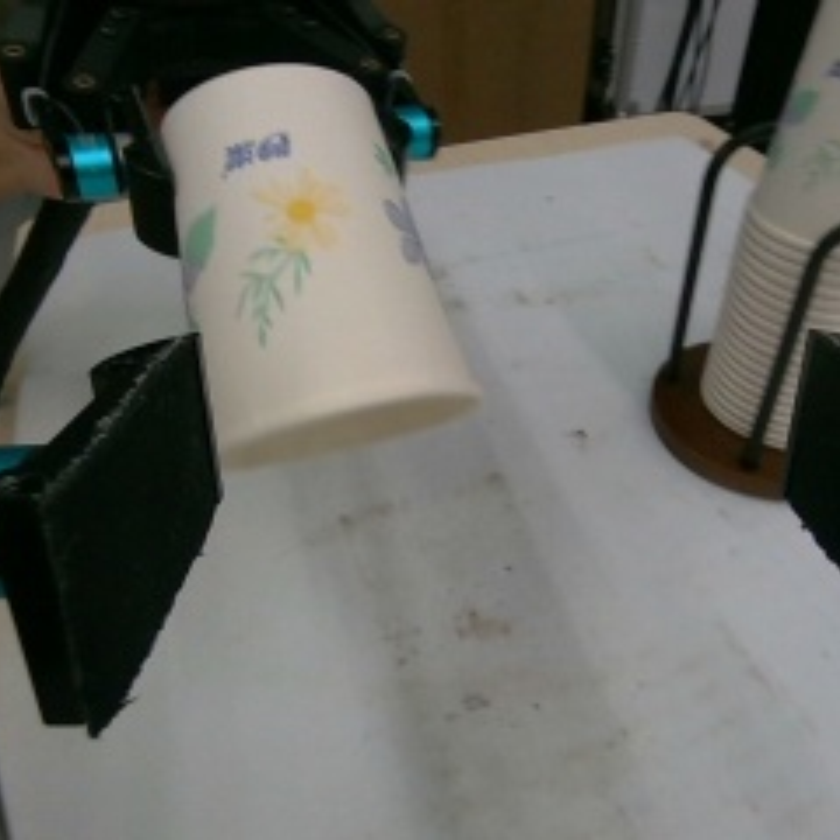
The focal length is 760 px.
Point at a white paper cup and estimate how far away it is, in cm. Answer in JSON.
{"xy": [334, 362], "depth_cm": 14.9}
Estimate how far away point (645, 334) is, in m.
0.42
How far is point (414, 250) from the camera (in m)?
0.17
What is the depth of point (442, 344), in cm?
16.2
